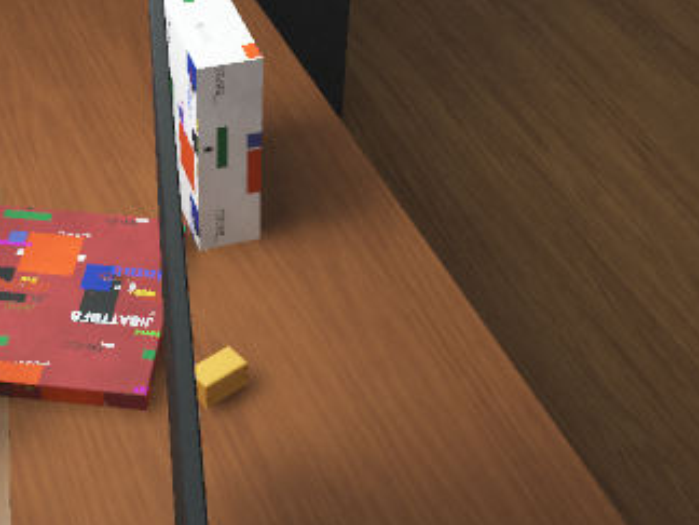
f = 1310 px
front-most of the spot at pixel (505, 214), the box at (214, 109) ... the box at (214, 109)
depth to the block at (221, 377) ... 111.3 cm
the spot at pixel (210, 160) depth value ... 120.0 cm
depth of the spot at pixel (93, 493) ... 105.0 cm
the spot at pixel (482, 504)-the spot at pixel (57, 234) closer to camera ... the spot at pixel (482, 504)
